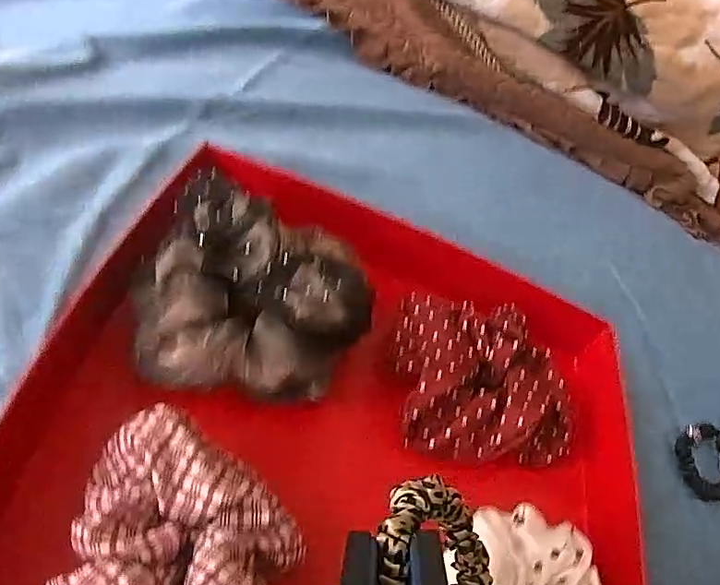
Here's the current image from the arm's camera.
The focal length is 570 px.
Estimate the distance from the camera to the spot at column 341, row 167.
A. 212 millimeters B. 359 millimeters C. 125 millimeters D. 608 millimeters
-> B
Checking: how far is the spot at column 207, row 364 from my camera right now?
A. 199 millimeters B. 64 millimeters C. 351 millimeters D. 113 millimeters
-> A
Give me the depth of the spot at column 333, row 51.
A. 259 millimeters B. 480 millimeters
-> B
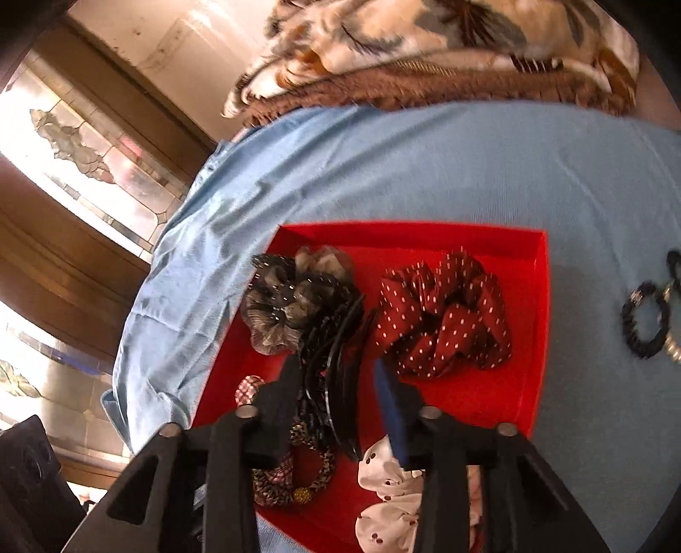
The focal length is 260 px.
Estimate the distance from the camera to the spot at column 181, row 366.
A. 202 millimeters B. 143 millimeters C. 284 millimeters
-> C
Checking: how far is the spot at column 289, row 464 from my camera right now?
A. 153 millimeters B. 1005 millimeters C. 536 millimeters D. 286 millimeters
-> A
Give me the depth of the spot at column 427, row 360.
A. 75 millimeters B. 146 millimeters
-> B
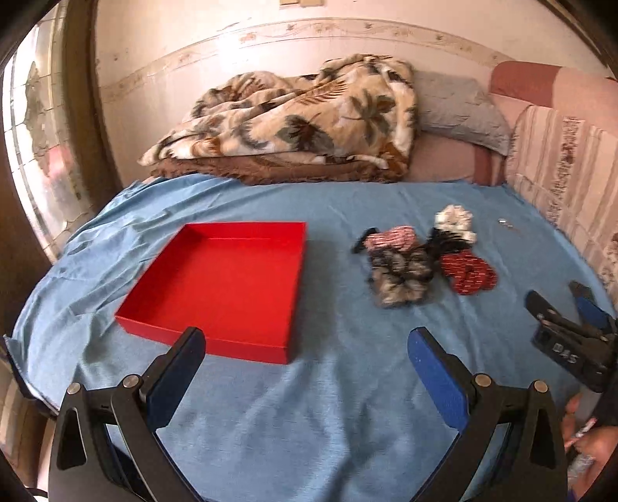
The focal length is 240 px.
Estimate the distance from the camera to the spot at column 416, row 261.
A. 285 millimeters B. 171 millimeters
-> A
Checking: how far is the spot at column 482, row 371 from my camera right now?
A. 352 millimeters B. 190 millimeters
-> B
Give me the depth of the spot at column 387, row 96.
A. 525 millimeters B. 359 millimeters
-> A
